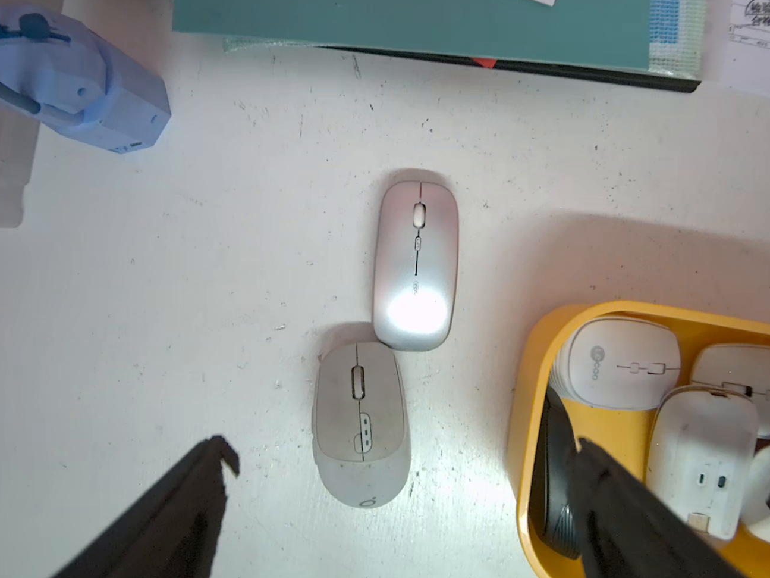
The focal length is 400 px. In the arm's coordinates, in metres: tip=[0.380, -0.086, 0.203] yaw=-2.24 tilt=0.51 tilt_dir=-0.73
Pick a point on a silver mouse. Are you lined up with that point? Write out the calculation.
Silver mouse: at (415, 257)
Spot straight below the gripper: (387, 332)
Gap right in the image ≈ 0.019 m
Gap up in the image ≈ 0.047 m
Image right, in the arm's axes = (cos(yaw), sin(yaw)) = (cos(-2.24), sin(-2.24)) = (-0.620, -0.784)
Image up, in the arm's axes = (-sin(yaw), cos(yaw)) = (0.784, -0.620)
Move = gap right * image right + gap up * image up = 0.019 * (-0.620, -0.784) + 0.047 * (0.784, -0.620) = (0.025, -0.044) m
New position = tip + move = (0.380, -0.086) + (0.025, -0.044) = (0.405, -0.130) m
Distance to move = sqrt(0.025^2 + (-0.044)^2) = 0.051 m
Lined up (within 0.02 m)? 0.051 >= 0.02, so no
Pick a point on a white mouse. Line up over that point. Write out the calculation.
White mouse: at (360, 423)
Spot straight below the gripper: (387, 332)
Gap right in the image ≈ -0.017 m
Gap up in the image ≈ -0.051 m
Image right, in the arm's axes = (cos(yaw), sin(yaw)) = (cos(-2.24), sin(-2.24)) = (-0.620, -0.784)
Image up, in the arm's axes = (-sin(yaw), cos(yaw)) = (0.784, -0.620)
Move = gap right * image right + gap up * image up = -0.017 * (-0.620, -0.784) + (-0.051) * (0.784, -0.620) = (-0.029, 0.045) m
New position = tip + move = (0.380, -0.086) + (-0.029, 0.045) = (0.351, -0.041) m
Distance to move = sqrt((-0.029)^2 + 0.045^2) = 0.054 m
Lined up before moving (within 0.02 m)? 0.054 >= 0.02, so no
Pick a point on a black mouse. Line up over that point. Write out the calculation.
Black mouse: at (550, 515)
Spot straight below the gripper: (387, 332)
Gap right in the image ≈ 0.096 m
Gap up in the image ≈ -0.095 m
Image right, in the arm's axes = (cos(yaw), sin(yaw)) = (cos(-2.24), sin(-2.24)) = (-0.620, -0.784)
Image up, in the arm's axes = (-sin(yaw), cos(yaw)) = (0.784, -0.620)
Move = gap right * image right + gap up * image up = 0.096 * (-0.620, -0.784) + (-0.095) * (0.784, -0.620) = (-0.134, -0.016) m
New position = tip + move = (0.380, -0.086) + (-0.134, -0.016) = (0.246, -0.102) m
Distance to move = sqrt((-0.134)^2 + (-0.016)^2) = 0.135 m
Lined up before moving (within 0.02 m)? 0.135 >= 0.02, so no
